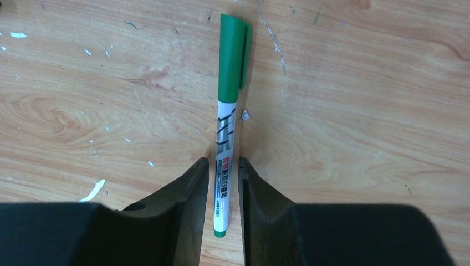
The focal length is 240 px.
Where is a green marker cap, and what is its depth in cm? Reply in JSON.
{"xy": [235, 29], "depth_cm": 11.1}
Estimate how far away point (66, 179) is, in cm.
16.8
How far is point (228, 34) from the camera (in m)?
0.112
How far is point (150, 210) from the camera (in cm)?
6.7
